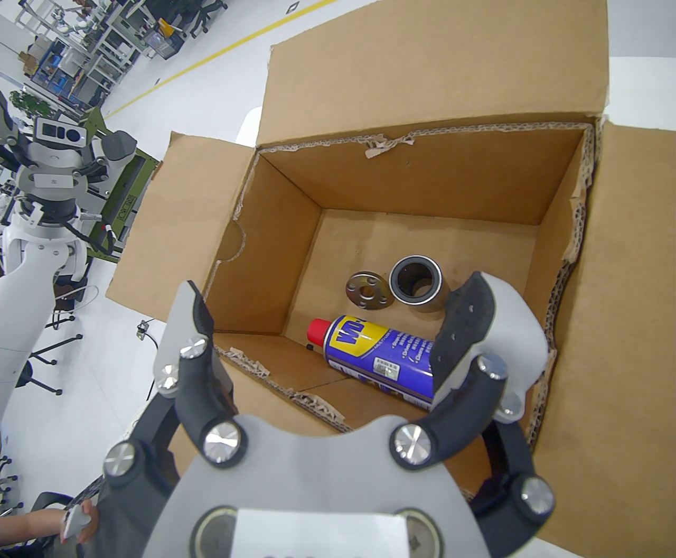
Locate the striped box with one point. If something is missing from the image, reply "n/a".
n/a

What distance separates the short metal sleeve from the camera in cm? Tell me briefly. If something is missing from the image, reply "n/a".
The camera sees the short metal sleeve at a depth of 29.4 centimetres.

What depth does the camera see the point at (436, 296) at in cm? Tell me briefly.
From the lens, the point at (436, 296) is about 24.1 centimetres away.

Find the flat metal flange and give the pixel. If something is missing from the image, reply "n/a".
(369, 289)

